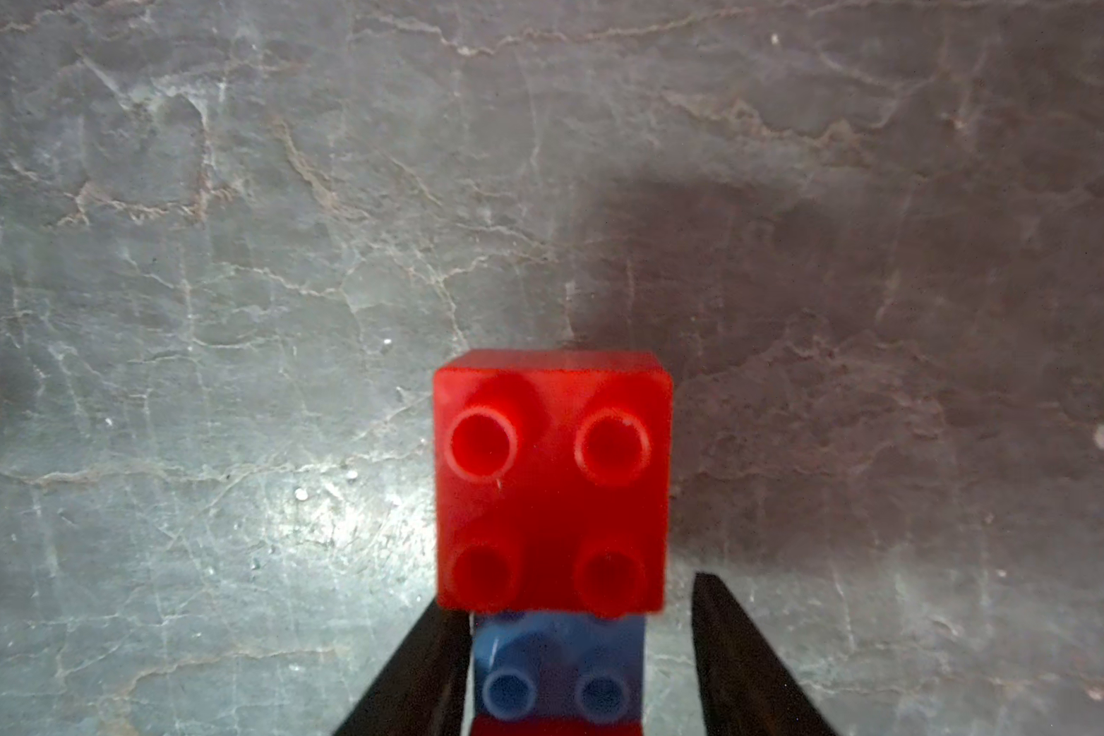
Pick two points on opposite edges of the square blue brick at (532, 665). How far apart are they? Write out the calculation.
Physical span ≈ 3.0 cm
Edges: (474, 664), (642, 669)
Span in the image = √((642 − 474)² + (669 − 664)²) = 168 px
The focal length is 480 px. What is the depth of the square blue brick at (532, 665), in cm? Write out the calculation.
Depth = focal length × physical span / span in the image = 480 × 3.0 / 168 = 8.6 cm
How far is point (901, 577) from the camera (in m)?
0.124
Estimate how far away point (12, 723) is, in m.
0.136
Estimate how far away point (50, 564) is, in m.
0.131
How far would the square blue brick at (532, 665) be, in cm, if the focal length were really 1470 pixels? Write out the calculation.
Depth = focal length × physical span / span in the image = 1470 × 3.0 / 168 = 26.2 cm
